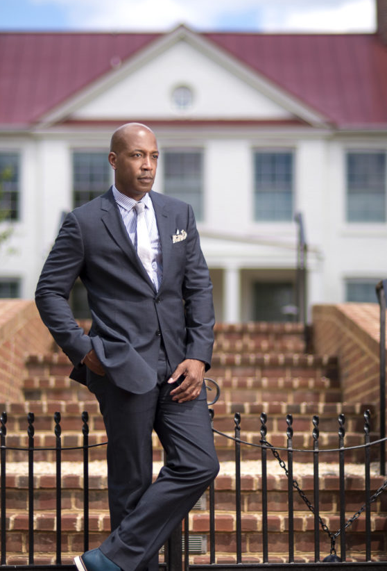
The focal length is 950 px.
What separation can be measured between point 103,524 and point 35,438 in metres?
1.26

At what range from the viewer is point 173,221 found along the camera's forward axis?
12.7 ft

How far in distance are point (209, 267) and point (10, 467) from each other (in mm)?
15638

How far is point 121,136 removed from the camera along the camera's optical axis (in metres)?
3.74

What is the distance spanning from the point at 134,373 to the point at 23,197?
19288 mm

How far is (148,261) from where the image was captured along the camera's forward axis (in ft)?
12.5

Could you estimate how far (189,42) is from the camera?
72.8 feet

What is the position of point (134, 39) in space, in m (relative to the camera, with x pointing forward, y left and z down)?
(25.09, 1.57, -6.52)

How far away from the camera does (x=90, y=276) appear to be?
381cm

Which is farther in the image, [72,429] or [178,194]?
[178,194]

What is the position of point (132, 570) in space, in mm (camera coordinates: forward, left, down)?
(3590, 231, 1084)

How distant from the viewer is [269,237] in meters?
21.9

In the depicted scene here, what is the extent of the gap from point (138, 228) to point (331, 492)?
2.13 meters

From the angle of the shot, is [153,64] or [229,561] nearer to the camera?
[229,561]

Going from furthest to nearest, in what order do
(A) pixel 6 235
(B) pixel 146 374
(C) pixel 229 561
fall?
(A) pixel 6 235 > (C) pixel 229 561 > (B) pixel 146 374

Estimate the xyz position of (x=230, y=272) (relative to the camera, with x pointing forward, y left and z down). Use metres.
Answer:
(21.15, -0.83, -0.29)

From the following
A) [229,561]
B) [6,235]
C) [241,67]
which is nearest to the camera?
[229,561]

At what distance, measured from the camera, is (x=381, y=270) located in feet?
73.3

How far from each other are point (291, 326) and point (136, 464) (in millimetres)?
6509

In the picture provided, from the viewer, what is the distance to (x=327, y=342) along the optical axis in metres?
8.69

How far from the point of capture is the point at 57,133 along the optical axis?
71.8 feet

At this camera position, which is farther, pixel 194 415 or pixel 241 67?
pixel 241 67

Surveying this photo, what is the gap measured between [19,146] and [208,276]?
19.1 m
